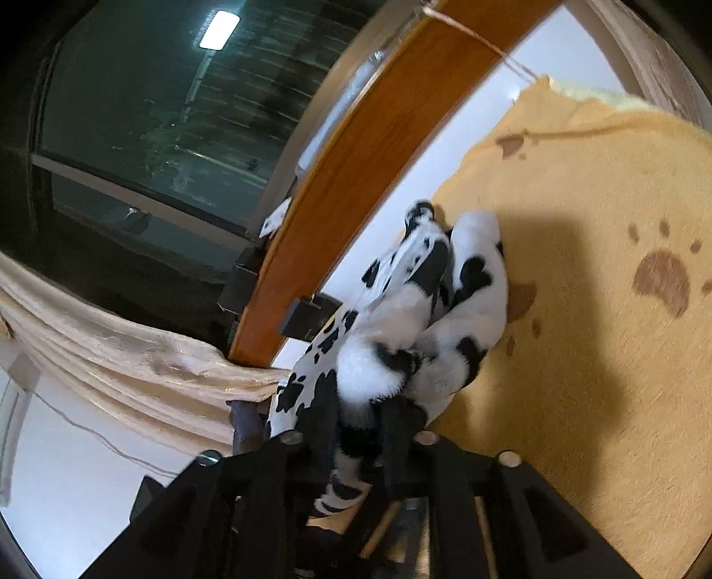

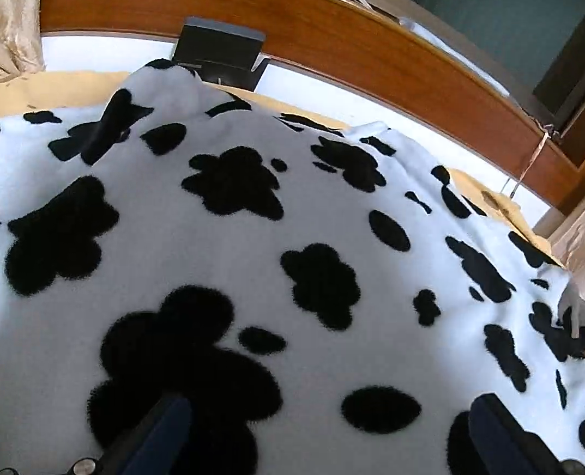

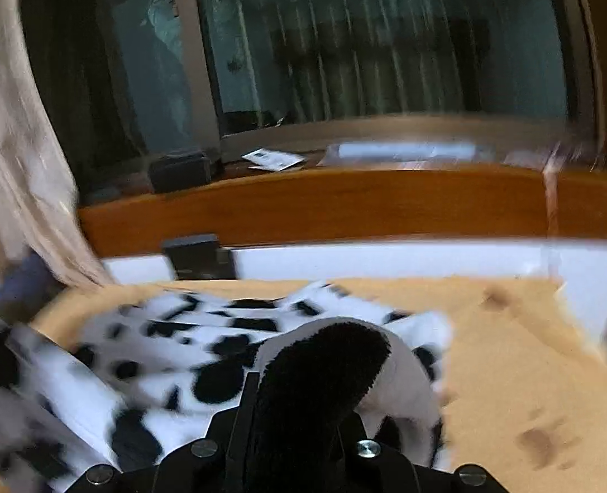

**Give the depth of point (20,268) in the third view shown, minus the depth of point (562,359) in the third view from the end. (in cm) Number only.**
43.3

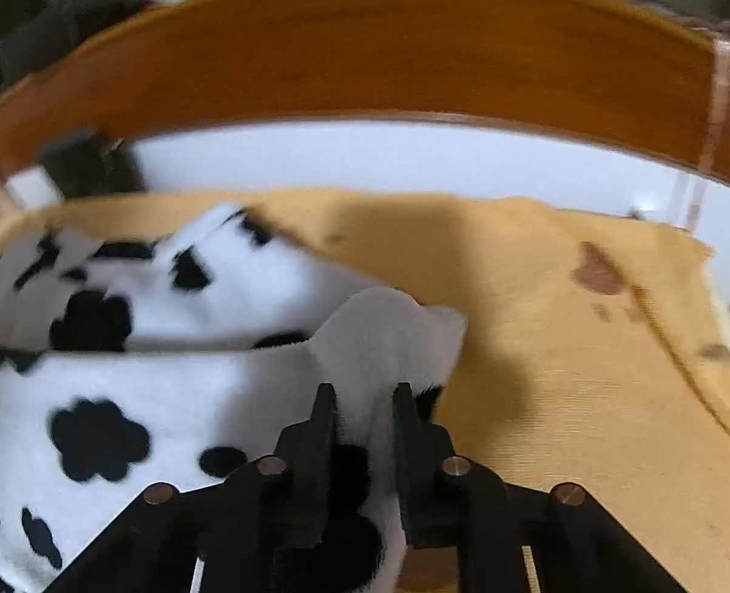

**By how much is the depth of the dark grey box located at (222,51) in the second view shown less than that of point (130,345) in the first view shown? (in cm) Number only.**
22.1

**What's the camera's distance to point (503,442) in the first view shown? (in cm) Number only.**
14.2

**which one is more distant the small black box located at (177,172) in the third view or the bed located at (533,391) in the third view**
small black box

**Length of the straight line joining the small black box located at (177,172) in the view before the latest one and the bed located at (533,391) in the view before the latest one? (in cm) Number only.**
54.4

